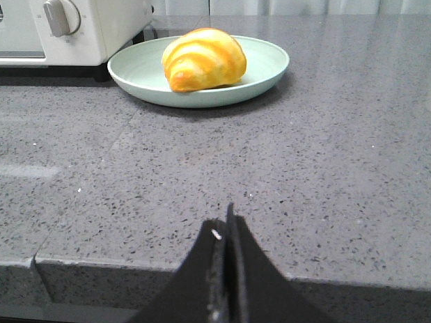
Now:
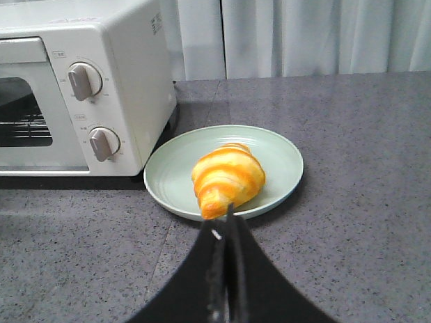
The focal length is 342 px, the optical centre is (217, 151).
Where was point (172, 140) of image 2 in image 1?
[144, 43]
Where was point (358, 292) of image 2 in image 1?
[347, 161]
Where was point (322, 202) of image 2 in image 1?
[307, 97]
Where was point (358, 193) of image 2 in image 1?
[348, 92]
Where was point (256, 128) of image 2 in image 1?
[239, 37]
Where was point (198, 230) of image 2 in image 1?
[167, 117]
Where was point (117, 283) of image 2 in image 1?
[66, 154]
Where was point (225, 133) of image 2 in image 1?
hidden
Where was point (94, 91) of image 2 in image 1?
out of view
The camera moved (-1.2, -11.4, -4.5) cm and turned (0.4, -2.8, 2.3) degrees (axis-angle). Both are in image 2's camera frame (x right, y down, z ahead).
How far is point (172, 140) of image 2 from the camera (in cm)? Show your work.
Same point in image 1: (144, 43)
Lens distortion: small
Without the rotation = (144, 43) rotated by (-0.4, 2.8, -2.3) degrees = (157, 49)
Disparity in y = 49 - 140 = -91 px
Pixels from centre = 49 - 151 = -102 px
Depth = (focal length · move down - pixels from centre · move ahead) / disparity = (342 · (-11.4) - (-102) · (-4.5)) / (-91) = (-3898.8 - 459) / (-91) = -4357.8 / (-91) = 47.9 cm
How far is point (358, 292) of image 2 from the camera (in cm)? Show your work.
Same point in image 1: (347, 161)
Lens distortion: small
Without the rotation = (347, 161) rotated by (-0.4, 2.8, -2.3) degrees = (367, 158)
Disparity in y = 158 - 292 = -134 px
Pixels from centre = 158 - 151 = 7 px
Depth = (focal length · move down - pixels from centre · move ahead) / disparity = (342 · (-11.4) - 7 · (-4.5)) / (-134) = (-3898.8 - (-31.5)) / (-134) = -3867.3 / (-134) = 28.9 cm
